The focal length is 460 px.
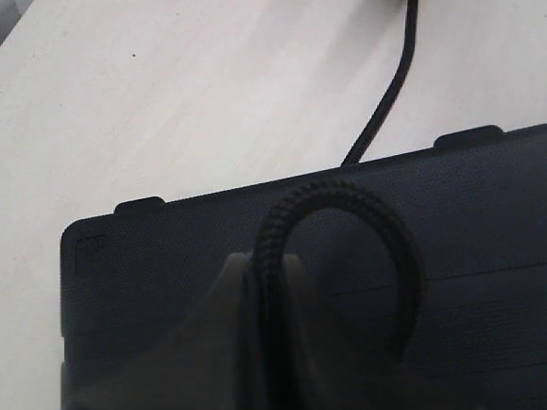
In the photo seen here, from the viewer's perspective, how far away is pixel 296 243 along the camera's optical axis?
22.8 cm

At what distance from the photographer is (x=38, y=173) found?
347 millimetres

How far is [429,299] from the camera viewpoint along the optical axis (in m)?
0.206

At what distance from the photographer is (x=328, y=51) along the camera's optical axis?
1.033 ft

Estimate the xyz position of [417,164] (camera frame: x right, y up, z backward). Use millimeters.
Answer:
(68, 19, -220)

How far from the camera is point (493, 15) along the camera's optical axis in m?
0.294

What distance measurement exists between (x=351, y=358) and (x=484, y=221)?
6.16 inches

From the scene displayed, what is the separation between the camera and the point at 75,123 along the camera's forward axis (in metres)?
0.350

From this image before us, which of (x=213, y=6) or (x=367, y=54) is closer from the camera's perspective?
(x=367, y=54)

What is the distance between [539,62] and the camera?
28.1 centimetres

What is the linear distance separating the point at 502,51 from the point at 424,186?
0.435 feet

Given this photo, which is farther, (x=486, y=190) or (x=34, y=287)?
(x=34, y=287)

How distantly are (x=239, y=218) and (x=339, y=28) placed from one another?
0.533 feet

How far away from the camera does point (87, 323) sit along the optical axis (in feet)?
0.800

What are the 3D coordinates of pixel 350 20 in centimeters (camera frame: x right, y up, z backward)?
(5.3, 12.7, -31.6)

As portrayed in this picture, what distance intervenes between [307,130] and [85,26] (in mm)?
208

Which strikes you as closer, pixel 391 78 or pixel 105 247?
pixel 105 247

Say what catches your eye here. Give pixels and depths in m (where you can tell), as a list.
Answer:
- case lid (498, 228): 0.205 m
- braided cord (349, 196)
